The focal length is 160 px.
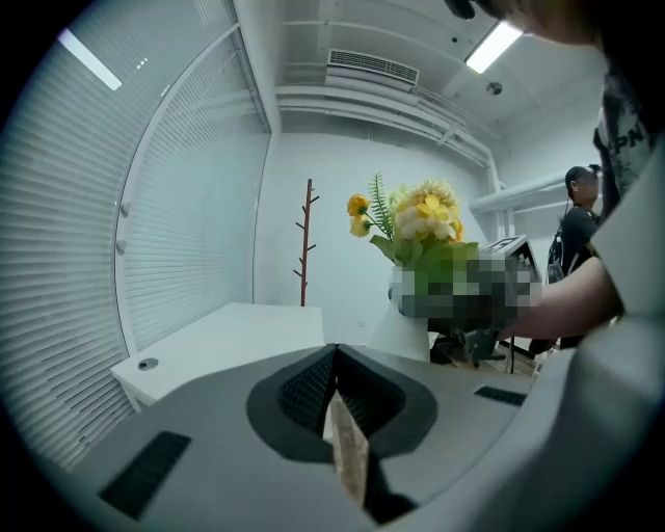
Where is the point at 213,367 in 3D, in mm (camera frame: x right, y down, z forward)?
(-353, 300, 347)

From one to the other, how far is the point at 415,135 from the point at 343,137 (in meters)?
1.092

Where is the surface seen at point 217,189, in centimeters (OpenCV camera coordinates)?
(-70.1, -46.3, 77.0)

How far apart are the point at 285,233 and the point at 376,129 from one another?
6.074ft

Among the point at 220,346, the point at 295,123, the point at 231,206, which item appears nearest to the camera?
the point at 220,346

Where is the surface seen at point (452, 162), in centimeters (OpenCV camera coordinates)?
(184.9, -160.6, 182.1)

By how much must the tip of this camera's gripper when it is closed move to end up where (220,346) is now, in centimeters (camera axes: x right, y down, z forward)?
(-41.3, 23.8, 34.7)

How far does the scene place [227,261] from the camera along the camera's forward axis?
946 mm

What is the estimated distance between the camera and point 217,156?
2.294 ft

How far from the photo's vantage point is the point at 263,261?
63.11 inches

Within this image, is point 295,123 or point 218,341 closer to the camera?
point 218,341

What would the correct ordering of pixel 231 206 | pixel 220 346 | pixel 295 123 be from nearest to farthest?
pixel 220 346
pixel 231 206
pixel 295 123

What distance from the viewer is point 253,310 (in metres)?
0.866

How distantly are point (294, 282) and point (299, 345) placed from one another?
116.5 centimetres

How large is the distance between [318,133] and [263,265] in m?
1.744

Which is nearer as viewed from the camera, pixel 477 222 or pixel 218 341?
pixel 218 341

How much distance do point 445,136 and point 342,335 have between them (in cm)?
281.0

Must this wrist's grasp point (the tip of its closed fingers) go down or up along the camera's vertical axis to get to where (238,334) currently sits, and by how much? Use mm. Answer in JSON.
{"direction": "down", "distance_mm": 231}

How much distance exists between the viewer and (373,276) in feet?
5.818

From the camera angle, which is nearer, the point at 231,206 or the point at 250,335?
the point at 250,335

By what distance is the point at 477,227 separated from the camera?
6.437 feet

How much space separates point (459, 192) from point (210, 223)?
298.3 centimetres

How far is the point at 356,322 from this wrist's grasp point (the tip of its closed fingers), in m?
1.814

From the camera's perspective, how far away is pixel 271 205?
5.209 ft

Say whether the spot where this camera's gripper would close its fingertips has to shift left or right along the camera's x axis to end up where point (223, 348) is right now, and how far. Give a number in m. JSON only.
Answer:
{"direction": "left", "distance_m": 0.391}

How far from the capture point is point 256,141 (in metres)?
1.133

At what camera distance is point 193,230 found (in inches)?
24.63
